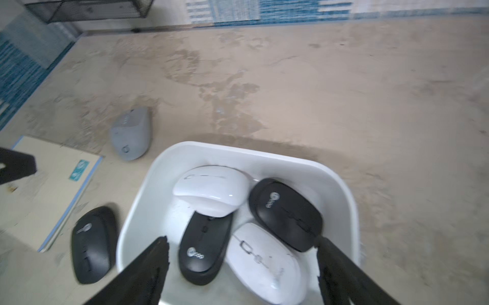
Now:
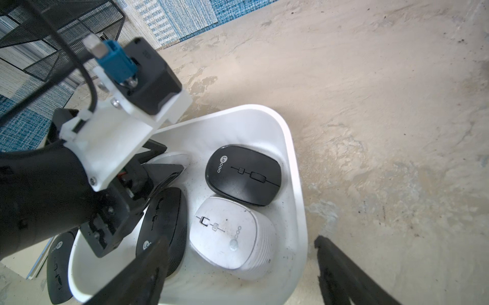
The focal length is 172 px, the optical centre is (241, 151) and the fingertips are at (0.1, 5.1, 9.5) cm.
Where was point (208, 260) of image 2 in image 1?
[245, 284]
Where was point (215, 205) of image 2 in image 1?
[257, 235]
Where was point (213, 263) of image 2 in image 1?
[249, 289]
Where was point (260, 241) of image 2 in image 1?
[299, 288]
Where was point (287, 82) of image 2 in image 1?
[332, 119]
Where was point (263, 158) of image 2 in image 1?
[310, 208]
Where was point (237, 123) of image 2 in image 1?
[294, 169]
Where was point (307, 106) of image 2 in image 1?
[349, 149]
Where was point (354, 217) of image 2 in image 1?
[379, 259]
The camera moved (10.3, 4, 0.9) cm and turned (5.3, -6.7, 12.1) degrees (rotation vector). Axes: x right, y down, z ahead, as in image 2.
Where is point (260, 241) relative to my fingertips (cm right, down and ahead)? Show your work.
Same point in image 1: (299, 288)
Lens distortion: small
Without the rotation = (299, 288) rotated by (-5.3, 6.7, -12.1) degrees = (362, 306)
Parallax in x = 362 - 260 = 102 px
Pixels from centre = 362 - 241 = 121 px
Depth = (focal length * move right - pixels from centre * move ahead) / parallax = (172 * 10.3 - 121 * 0.9) / 102 = (1771.6 - 108.9) / 102 = 1662.7 / 102 = 16.3 cm
Right of the camera ~ 1.8 cm
Down from the camera ~ 8.0 cm
Offset = (right, down, depth) - fingertips = (1.8, 8.0, 16.3) - (0.1, 5.1, 9.5) = (1.7, 2.9, 6.8) cm
Would the fingertips close on that exact spot? no
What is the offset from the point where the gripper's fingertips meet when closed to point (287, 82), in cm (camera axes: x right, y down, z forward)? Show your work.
Same point in image 1: (332, 119)
Lens distortion: small
Without the rotation = (332, 119) rotated by (-5.3, 6.7, -12.1) degrees = (350, 112)
Parallax in x = 350 - 287 = 63 px
Pixels from centre = 350 - 241 = 109 px
Depth = (focal length * move right - pixels from centre * move ahead) / parallax = (172 * 10.3 - 109 * 0.9) / 63 = (1771.6 - 98.1) / 63 = 1673.5 / 63 = 26.6 cm
Right of the camera ~ 7.0 cm
Down from the camera ~ -9.8 cm
Offset = (right, down, depth) - fingertips = (7.0, -9.8, 26.6) - (0.1, 5.1, 9.5) = (6.9, -14.9, 17.1) cm
Would the fingertips close on that exact spot? no
